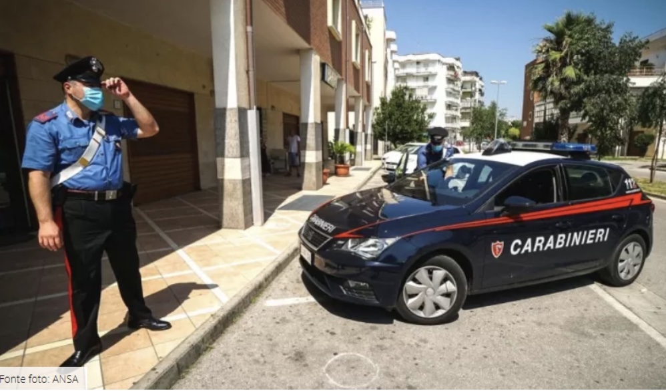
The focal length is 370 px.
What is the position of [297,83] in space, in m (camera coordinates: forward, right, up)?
(15.70, -1.51, 4.74)

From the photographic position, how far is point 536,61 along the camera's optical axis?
21891 millimetres

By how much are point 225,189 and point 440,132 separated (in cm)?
360

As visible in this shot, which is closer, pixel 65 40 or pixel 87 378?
pixel 87 378

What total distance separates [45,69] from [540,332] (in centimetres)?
755

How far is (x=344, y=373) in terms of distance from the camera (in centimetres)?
266

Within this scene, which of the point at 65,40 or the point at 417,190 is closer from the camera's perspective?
the point at 417,190

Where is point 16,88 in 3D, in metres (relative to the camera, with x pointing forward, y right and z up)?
(5.43, -4.63, 1.56)

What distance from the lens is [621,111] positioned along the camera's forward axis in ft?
62.7

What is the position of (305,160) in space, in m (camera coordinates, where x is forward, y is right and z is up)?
(10.69, -0.80, 1.02)

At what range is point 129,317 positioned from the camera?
3.06 meters

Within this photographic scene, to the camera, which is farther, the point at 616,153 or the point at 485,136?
the point at 485,136

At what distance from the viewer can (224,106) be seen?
5.91 metres

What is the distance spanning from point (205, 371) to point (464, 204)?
258 centimetres

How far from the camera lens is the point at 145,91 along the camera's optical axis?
816 centimetres

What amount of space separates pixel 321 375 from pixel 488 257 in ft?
6.04

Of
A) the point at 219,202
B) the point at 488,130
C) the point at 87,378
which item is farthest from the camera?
the point at 488,130

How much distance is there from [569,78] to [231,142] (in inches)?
795

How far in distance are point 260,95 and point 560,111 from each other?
16.7 meters

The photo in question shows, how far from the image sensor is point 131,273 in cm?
291

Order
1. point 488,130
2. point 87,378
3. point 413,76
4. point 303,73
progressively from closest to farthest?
point 87,378, point 303,73, point 488,130, point 413,76

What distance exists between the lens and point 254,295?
12.8ft

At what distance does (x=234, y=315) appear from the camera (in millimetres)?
3447
